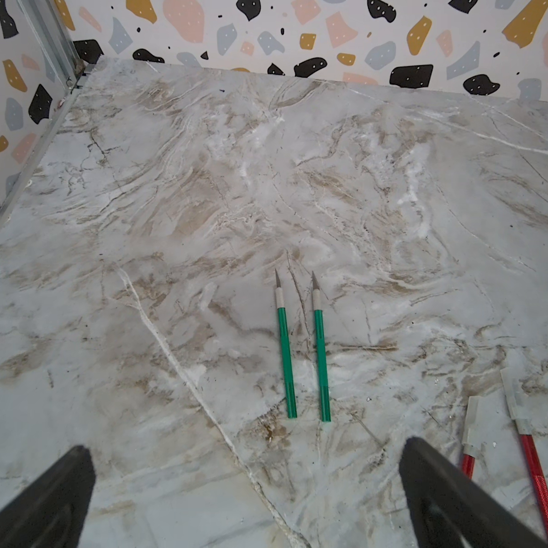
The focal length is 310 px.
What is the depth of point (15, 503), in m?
0.072
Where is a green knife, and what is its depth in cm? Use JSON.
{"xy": [278, 292], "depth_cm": 30.9}
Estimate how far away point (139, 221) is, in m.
0.352
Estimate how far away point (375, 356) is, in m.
0.285
